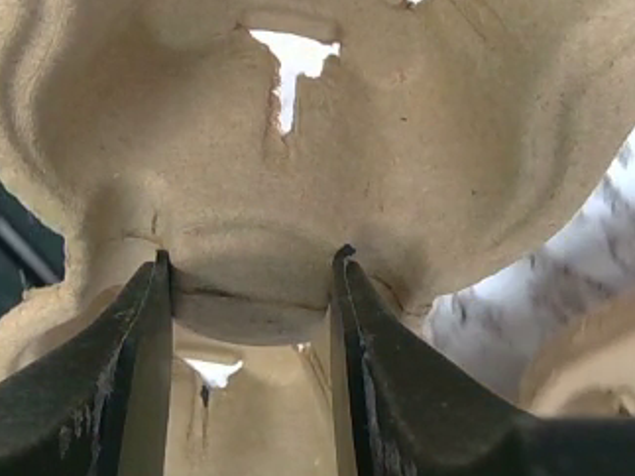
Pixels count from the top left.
Question: What's the camera's distance to the point at (567,392)? Use centimetres.
Answer: Approx. 26.1 cm

Question: What's the camera depth reading for the point at (197,54)? Use centimetres.
Answer: Approx. 15.1 cm

Question: How far does the camera sit from the point at (61,217)? Use centimetres.
Answer: Approx. 13.3 cm

Question: depth of the point at (500,16)
Use centimetres.
Answer: Approx. 13.1 cm

Question: What's the 3D distance the point at (61,217) to the point at (500,16)? Use centimetres.
Answer: Approx. 8.3 cm

Question: how far away is the point at (79,132) from the camera in this shot
Use centimetres.
Answer: Approx. 13.0 cm

Question: Depth estimate for the point at (284,292), please. Use centimetres.
Answer: Approx. 15.1 cm

